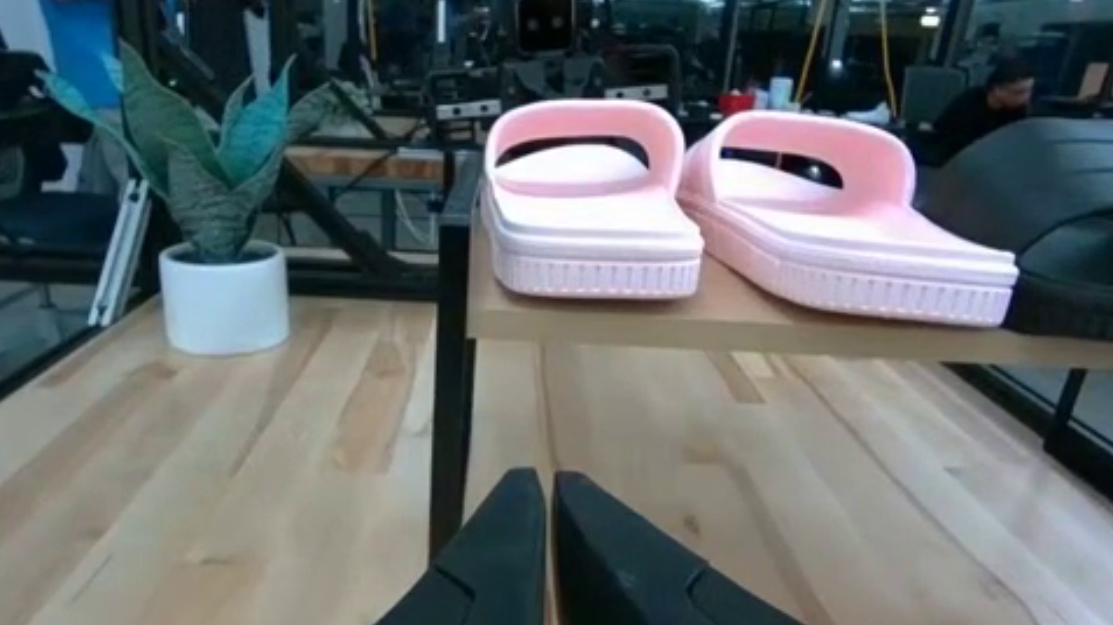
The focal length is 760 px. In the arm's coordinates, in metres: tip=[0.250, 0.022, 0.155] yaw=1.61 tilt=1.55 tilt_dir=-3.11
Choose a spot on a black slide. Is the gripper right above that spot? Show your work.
Black slide: at (1083, 192)
Spot straight below the gripper: below the picture
Offset right in the picture ≈ 0.203 m
Offset up in the picture ≈ 0.182 m
Picture right, in the arm's axes = (cos(yaw), sin(yaw)) = (cos(1.61), sin(1.61)) = (-0.039, 0.999)
Picture up, in the arm's axes = (-sin(yaw), cos(yaw)) = (-0.999, -0.039)
Move = offset right · picture right + offset up · picture up = 0.203 · (-0.039, 0.999) + 0.182 · (-0.999, -0.039) = (-0.190, 0.196) m
Target = tip + move = (0.250, 0.022) + (-0.190, 0.196) = (0.060, 0.218) m
Length of the move = √((-0.190)² + 0.196²) = 0.273 m
Lined up (within 0.02 m)? 0.273 ≥ 0.02, so no
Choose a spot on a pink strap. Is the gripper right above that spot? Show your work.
Pink strap: at (570, 117)
Spot straight below the gripper: below the picture
Offset right in the picture ≈ 0.027 m
Offset up in the picture ≈ 0.293 m
Picture right, in the arm's axes = (cos(yaw), sin(yaw)) = (cos(1.61), sin(1.61)) = (-0.039, 0.999)
Picture up, in the arm's axes = (-sin(yaw), cos(yaw)) = (-0.999, -0.039)
Move = offset right · picture right + offset up · picture up = 0.027 · (-0.039, 0.999) + 0.293 · (-0.999, -0.039) = (-0.294, 0.016) m
Target = tip + move = (0.250, 0.022) + (-0.294, 0.016) = (-0.044, 0.038) m
Length of the move = √((-0.294)² + 0.016²) = 0.294 m
Lined up (within 0.02 m)? 0.294 ≥ 0.02, so no
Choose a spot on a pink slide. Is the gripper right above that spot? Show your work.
Pink slide: at (829, 246)
Spot straight below the gripper: below the picture
Offset right in the picture ≈ 0.107 m
Offset up in the picture ≈ 0.164 m
Picture right, in the arm's axes = (cos(yaw), sin(yaw)) = (cos(1.61), sin(1.61)) = (-0.039, 0.999)
Picture up, in the arm's axes = (-sin(yaw), cos(yaw)) = (-0.999, -0.039)
Move = offset right · picture right + offset up · picture up = 0.107 · (-0.039, 0.999) + 0.164 · (-0.999, -0.039) = (-0.168, 0.100) m
Target = tip + move = (0.250, 0.022) + (-0.168, 0.100) = (0.082, 0.122) m
Length of the move = √((-0.168)² + 0.100²) = 0.196 m
Lined up (within 0.02 m)? 0.196 ≥ 0.02, so no
